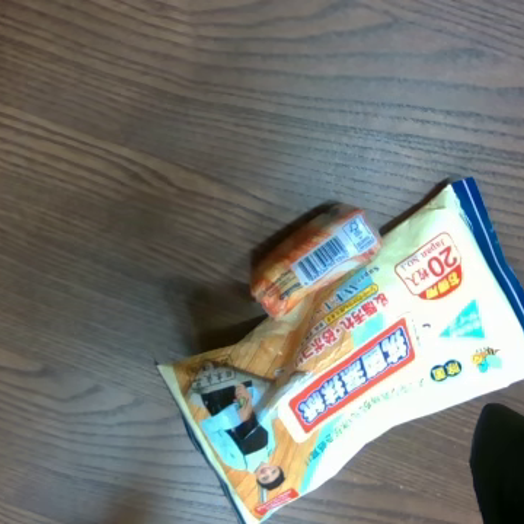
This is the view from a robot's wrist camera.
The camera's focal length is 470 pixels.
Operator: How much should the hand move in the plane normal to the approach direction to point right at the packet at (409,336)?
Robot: right by 116 millimeters / down by 92 millimeters
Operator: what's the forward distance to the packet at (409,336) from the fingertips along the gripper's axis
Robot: approximately 164 millimeters
